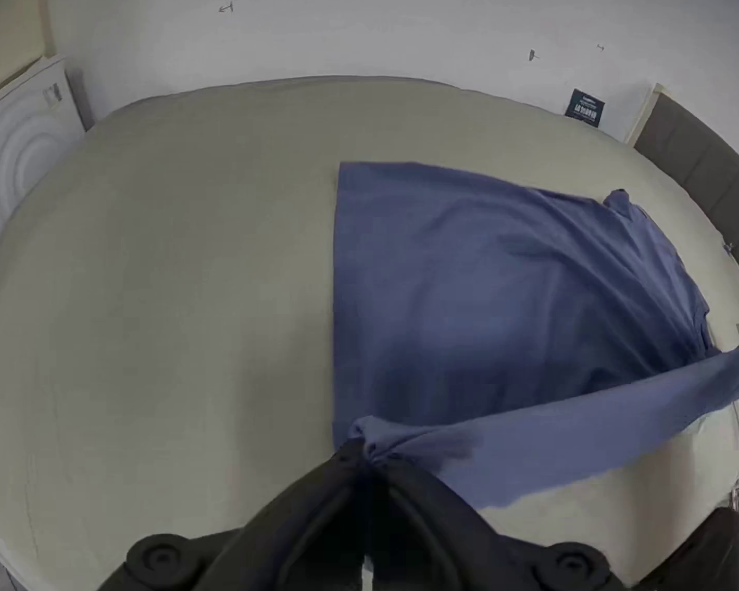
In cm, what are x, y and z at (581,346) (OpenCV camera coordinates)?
(20.3, 4.5, 23.2)

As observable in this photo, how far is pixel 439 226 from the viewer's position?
29.9 cm

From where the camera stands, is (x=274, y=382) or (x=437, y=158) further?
(x=437, y=158)

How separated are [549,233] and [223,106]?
0.71m

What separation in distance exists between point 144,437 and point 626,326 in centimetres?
46.4

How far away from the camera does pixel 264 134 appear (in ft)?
1.45

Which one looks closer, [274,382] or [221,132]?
[274,382]

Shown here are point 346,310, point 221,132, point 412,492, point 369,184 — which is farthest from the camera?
point 221,132

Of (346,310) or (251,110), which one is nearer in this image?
(346,310)

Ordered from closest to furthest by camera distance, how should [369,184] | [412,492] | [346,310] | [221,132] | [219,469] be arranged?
1. [412,492]
2. [219,469]
3. [346,310]
4. [369,184]
5. [221,132]

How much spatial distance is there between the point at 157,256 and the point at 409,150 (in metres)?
0.38

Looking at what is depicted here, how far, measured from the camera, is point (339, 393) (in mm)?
201

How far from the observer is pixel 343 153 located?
0.40 m

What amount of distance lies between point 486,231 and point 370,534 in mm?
296

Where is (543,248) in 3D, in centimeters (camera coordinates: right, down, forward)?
(19.4, -5.6, 29.2)

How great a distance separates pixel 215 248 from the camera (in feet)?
0.91

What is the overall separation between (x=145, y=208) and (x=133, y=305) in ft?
0.56

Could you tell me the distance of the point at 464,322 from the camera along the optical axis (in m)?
0.24

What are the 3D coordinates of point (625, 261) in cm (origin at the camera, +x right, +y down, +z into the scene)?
(33.4, -5.2, 29.1)

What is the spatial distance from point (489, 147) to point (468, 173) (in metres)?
0.19

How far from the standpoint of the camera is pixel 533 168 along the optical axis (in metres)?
0.45

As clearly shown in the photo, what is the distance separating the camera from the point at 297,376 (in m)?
0.21

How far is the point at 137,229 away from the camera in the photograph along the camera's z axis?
0.29 metres
